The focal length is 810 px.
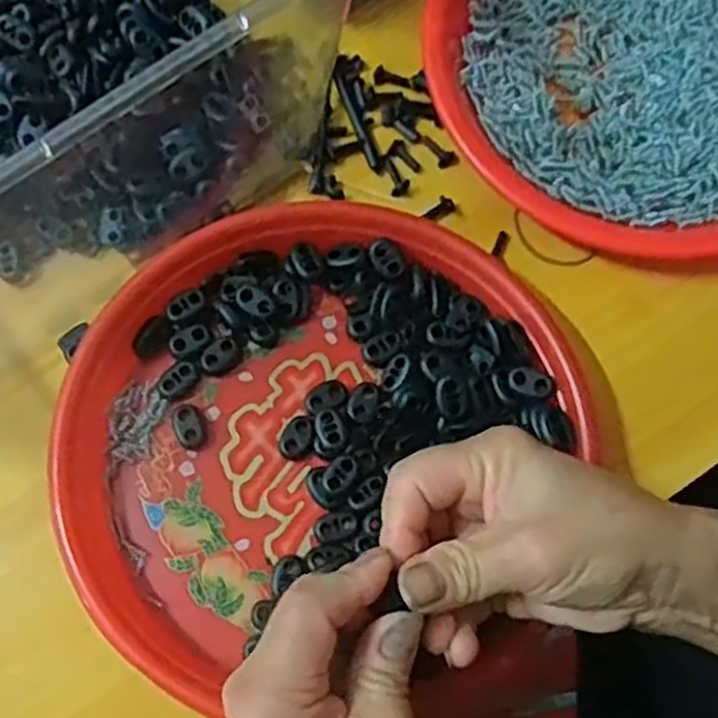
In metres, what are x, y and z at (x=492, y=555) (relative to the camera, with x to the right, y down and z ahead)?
(0.046, 0.069, 0.276)

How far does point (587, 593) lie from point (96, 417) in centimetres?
22.5

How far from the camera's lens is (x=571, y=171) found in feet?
1.398

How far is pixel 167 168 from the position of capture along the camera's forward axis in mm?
397

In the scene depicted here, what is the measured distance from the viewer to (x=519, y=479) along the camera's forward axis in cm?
29.0

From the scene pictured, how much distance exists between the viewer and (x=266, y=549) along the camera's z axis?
36.3cm

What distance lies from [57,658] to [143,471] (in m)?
0.094

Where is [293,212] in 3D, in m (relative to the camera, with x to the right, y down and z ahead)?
(-0.031, -0.066, 0.388)

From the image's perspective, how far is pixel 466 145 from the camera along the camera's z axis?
417 millimetres

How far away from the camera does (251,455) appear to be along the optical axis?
377mm

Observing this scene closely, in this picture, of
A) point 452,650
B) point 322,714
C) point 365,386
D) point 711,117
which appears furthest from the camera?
point 711,117

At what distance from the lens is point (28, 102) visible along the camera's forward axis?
1.332ft

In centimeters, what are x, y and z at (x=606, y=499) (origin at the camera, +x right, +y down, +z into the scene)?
(8.5, 5.0, 28.0)

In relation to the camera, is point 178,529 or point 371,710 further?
point 178,529

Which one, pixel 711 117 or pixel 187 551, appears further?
pixel 711 117

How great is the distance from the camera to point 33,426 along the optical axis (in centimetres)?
37.9

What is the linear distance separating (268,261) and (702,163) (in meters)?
0.221

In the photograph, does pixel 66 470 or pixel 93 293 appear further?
pixel 93 293

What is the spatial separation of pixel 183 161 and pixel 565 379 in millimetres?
208

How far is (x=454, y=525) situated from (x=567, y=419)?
87 millimetres

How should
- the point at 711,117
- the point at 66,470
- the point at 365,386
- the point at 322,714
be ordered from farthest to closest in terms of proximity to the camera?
the point at 711,117, the point at 365,386, the point at 66,470, the point at 322,714

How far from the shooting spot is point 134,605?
34.2 cm

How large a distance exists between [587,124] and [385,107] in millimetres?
104
